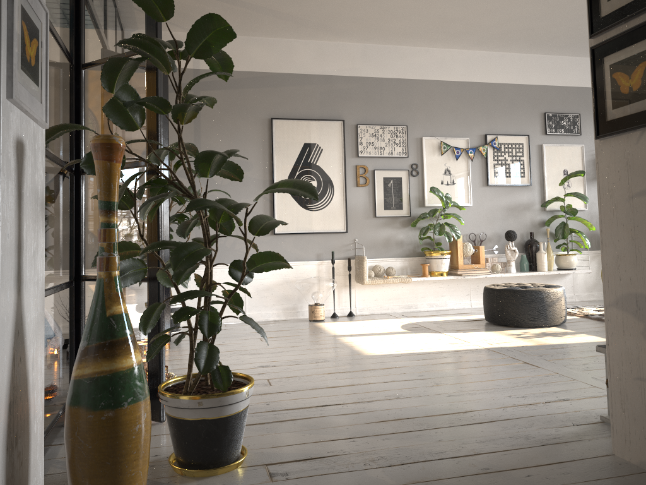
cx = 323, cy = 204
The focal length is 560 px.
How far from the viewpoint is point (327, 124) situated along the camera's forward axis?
6074 mm

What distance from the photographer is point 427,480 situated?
190 cm

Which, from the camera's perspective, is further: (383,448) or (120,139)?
(383,448)

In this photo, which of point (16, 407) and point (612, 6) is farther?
point (612, 6)

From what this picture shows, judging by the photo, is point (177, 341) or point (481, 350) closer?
point (177, 341)

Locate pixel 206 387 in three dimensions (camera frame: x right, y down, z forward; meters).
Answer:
(-0.44, 0.69, 2.12)

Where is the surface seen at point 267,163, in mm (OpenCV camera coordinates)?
(-591, -428, 5908)

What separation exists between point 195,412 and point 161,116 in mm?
1375

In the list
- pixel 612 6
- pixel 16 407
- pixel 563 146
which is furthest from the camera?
pixel 563 146

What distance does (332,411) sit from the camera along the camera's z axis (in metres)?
2.69

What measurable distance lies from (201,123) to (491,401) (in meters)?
4.08

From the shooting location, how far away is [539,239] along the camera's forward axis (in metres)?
6.65

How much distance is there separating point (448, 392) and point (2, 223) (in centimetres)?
239

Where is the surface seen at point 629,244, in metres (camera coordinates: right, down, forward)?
(1.10, 0.14, 1.99)

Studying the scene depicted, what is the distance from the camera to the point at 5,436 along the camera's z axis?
1273mm

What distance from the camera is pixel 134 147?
2723 mm

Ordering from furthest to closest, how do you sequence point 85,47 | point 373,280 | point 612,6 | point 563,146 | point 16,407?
point 563,146 → point 373,280 → point 85,47 → point 612,6 → point 16,407

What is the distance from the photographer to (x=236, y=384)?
2.19 m

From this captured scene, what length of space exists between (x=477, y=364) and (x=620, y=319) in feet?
5.45

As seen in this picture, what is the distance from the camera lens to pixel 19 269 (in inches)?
55.2

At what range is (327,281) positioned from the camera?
5.52 m

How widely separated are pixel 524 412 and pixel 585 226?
485 cm

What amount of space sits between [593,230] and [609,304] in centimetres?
525
